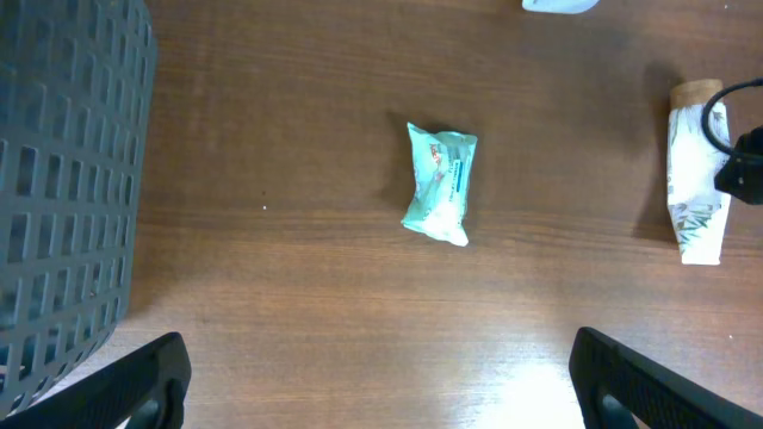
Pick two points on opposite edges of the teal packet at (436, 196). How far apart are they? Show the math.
True size ≈ 11.2 cm
Edges: (433, 237), (442, 133)
Size in the image = √((442 - 433)² + (237 - 133)²) = 104 px
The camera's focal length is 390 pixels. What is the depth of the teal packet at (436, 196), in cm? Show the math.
Distance = focal length × true size / size in the image = 390 × 11.2 / 104 = 42.0 cm
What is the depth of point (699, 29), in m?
0.496
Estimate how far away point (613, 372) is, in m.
0.079
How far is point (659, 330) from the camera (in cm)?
47.1
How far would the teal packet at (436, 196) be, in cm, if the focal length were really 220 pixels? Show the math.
Distance = focal length × true size / size in the image = 220 × 11.2 / 104 = 23.7 cm
